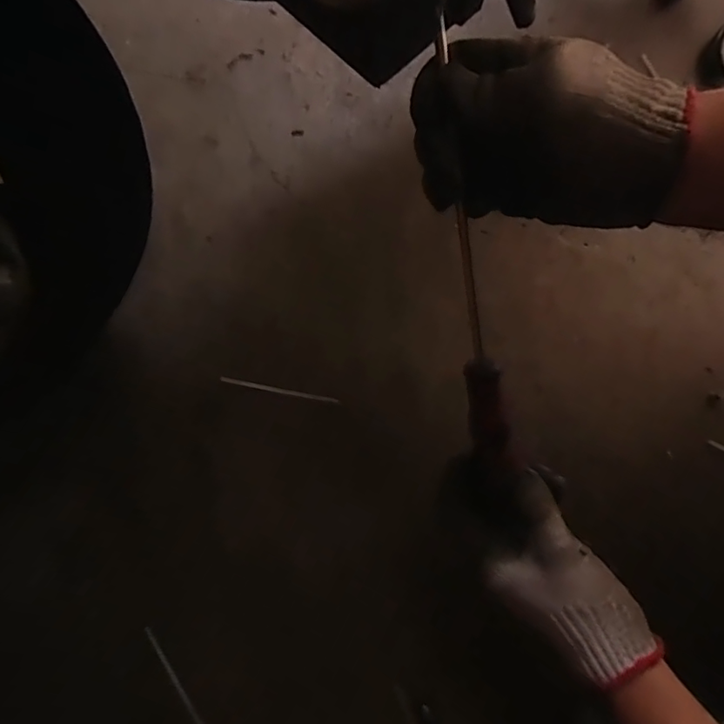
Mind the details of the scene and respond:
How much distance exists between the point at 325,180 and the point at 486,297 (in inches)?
8.03

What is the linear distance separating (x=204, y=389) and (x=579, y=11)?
614 mm

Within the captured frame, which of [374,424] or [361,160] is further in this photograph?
[361,160]

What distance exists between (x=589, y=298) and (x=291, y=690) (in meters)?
0.449

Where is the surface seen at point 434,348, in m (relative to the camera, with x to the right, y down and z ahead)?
(0.069, -0.013, 0.468)

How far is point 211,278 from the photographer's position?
468 millimetres

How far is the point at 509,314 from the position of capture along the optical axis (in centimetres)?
47.1

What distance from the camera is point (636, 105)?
0.216m

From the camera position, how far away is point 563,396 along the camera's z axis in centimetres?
44.6

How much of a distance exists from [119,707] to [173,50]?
0.670m

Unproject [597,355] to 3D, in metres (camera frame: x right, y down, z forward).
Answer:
(0.222, -0.006, 0.461)

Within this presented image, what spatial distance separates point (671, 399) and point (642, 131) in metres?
0.315

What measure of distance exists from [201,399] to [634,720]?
0.366m

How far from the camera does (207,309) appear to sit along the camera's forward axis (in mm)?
459

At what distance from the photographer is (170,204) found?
1.620 feet

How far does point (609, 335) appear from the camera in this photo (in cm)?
47.0

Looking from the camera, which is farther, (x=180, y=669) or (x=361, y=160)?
(x=361, y=160)

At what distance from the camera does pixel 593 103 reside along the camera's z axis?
0.216 metres

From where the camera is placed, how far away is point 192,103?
537mm

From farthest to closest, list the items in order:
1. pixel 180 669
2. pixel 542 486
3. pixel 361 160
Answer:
1. pixel 361 160
2. pixel 180 669
3. pixel 542 486

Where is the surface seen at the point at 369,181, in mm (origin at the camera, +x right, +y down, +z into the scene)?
(8, -188, 508)

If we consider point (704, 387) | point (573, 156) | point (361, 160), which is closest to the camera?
point (573, 156)

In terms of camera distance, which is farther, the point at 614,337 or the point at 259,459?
the point at 614,337
